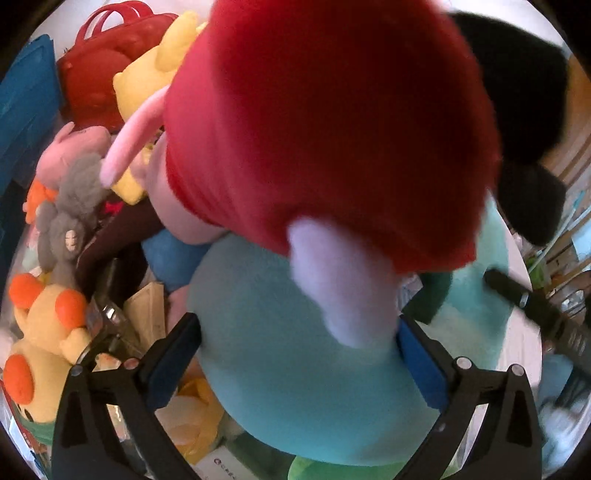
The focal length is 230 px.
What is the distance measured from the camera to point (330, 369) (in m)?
0.09

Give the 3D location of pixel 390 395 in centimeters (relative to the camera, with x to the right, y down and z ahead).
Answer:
(4.4, 6.6, 8.2)

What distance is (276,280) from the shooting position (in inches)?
3.84

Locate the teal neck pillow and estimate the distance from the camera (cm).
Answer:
[295,369], 8.6 cm

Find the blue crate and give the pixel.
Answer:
(22, 110)

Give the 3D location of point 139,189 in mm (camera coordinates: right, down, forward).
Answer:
(-127, -50, 150)

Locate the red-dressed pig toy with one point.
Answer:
(332, 129)

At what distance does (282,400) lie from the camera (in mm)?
83

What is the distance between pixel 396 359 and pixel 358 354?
0.83 inches

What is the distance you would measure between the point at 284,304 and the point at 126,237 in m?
0.16

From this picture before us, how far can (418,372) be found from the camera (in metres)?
0.08

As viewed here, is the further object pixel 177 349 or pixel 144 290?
pixel 144 290

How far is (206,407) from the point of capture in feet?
0.37

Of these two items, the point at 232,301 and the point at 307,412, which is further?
the point at 232,301

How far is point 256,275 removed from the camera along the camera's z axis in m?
0.10

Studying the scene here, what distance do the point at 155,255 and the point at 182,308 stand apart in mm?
52

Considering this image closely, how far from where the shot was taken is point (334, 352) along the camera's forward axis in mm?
87

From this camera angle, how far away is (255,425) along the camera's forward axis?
85mm

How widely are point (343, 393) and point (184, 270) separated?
0.466ft
